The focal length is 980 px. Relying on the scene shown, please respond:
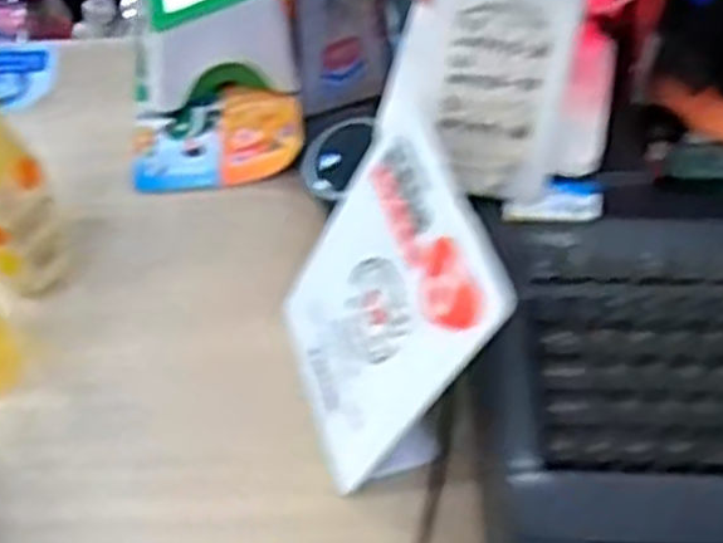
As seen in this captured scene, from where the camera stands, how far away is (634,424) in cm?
50.7

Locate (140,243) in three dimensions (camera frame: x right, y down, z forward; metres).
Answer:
(-0.171, -0.022, 0.748)

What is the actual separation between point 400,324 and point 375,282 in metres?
0.038

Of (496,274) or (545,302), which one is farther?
(545,302)

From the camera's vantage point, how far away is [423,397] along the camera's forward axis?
1.763ft

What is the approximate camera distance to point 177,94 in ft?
2.623

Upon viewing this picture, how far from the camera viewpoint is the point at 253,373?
2.300ft

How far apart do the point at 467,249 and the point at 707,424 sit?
0.487 ft

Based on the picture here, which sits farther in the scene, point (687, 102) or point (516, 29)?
point (687, 102)

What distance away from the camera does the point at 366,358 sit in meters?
0.599

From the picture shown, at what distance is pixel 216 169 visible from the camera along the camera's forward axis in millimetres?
785

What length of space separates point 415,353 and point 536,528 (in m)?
0.111

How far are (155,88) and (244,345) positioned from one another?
0.240m

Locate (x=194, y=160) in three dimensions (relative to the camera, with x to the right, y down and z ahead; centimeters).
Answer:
(-13.5, -9.0, 78.6)

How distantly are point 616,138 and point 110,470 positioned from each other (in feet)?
1.305

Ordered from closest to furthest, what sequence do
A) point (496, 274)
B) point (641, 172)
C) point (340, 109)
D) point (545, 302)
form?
point (496, 274) → point (545, 302) → point (641, 172) → point (340, 109)

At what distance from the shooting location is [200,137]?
0.798 meters

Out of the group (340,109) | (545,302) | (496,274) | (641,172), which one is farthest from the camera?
(340,109)

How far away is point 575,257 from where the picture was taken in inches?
21.60

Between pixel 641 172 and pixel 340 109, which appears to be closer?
pixel 641 172

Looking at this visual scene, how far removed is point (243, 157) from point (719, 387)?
0.399 m

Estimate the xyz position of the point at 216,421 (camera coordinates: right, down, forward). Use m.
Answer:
(-0.102, 0.106, 0.685)

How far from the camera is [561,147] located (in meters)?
0.586
